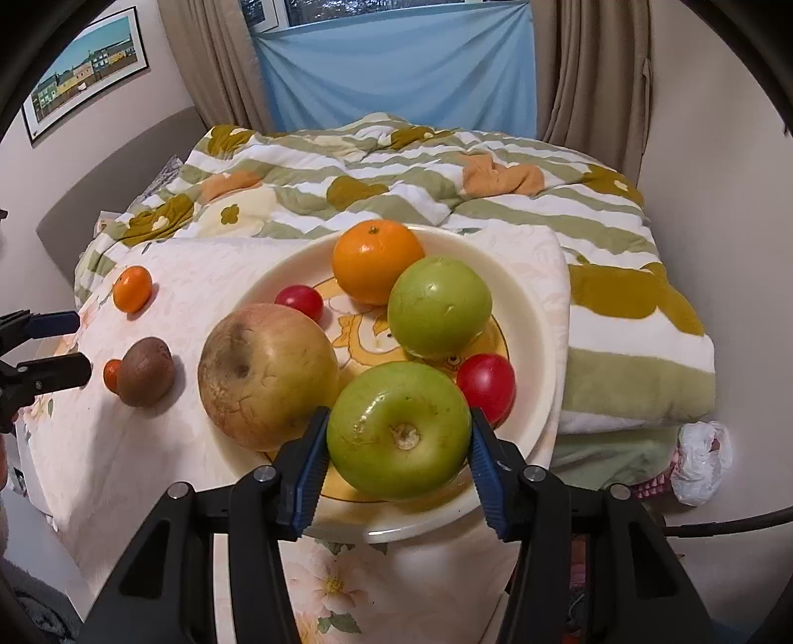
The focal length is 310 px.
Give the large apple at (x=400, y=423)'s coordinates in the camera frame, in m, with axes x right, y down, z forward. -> (0.001, 0.027, 0.093)
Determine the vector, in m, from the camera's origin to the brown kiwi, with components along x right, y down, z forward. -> (-0.182, 0.023, 0.165)
